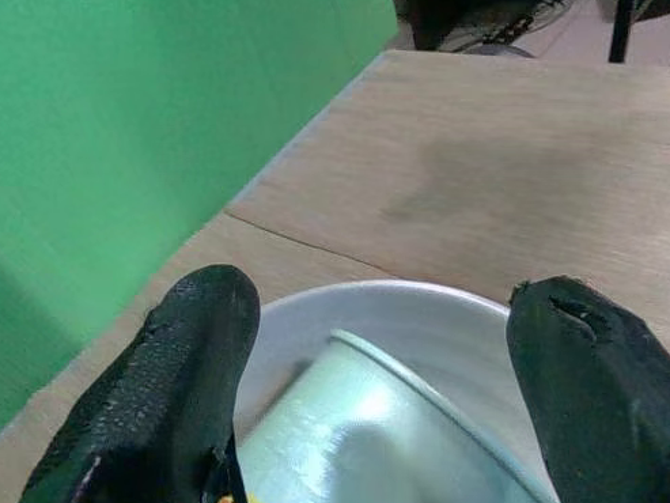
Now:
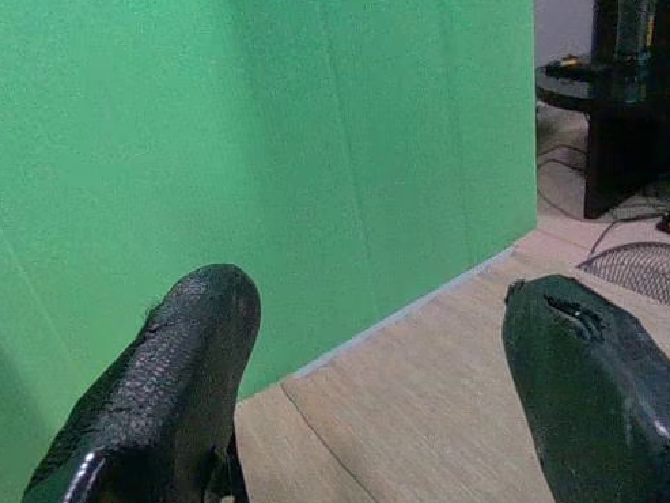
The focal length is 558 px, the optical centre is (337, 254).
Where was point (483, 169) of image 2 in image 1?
out of view
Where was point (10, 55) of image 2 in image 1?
out of view
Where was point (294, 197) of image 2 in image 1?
[189, 22]
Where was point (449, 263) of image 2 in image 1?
[335, 73]
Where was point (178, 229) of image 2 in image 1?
[91, 68]
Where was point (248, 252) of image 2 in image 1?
[161, 84]
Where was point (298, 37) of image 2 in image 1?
out of view
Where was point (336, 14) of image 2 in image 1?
out of view
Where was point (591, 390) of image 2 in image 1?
on the gripper
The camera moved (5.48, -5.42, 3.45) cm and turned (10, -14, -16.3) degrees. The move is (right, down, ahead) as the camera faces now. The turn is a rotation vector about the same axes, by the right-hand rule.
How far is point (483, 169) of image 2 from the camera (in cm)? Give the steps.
In image 1: out of view, so can't triangulate
Depth ≈ 40.5 cm
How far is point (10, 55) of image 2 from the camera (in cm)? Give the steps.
In image 1: out of view, so can't triangulate
Depth ≈ 23.3 cm
